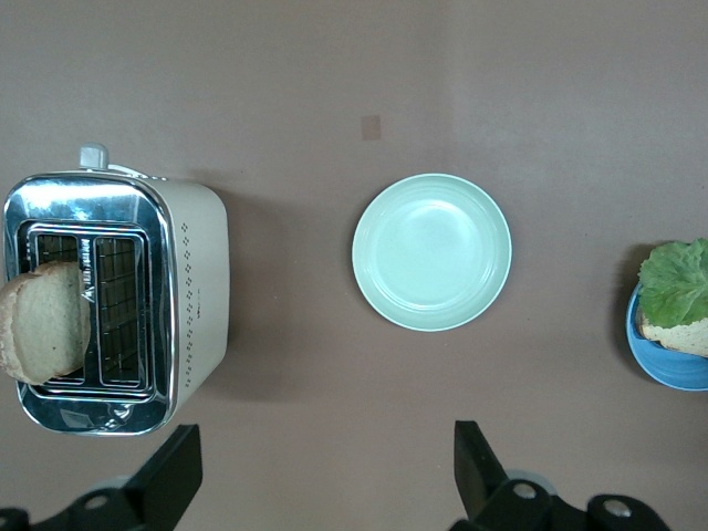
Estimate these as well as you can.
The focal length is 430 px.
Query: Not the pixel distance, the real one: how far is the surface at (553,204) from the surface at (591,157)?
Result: 73 mm
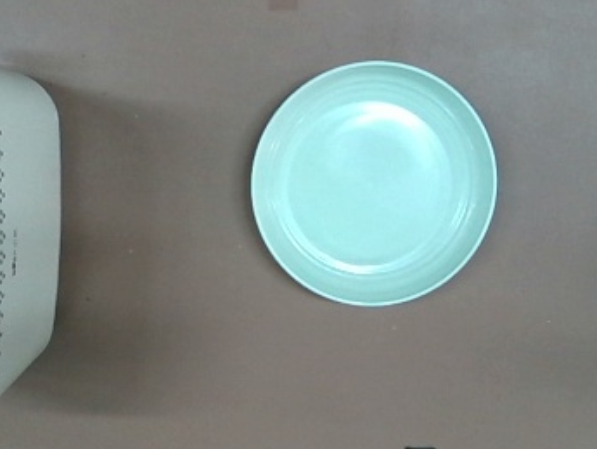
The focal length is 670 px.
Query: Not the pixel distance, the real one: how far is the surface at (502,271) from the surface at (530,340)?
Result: 67 mm
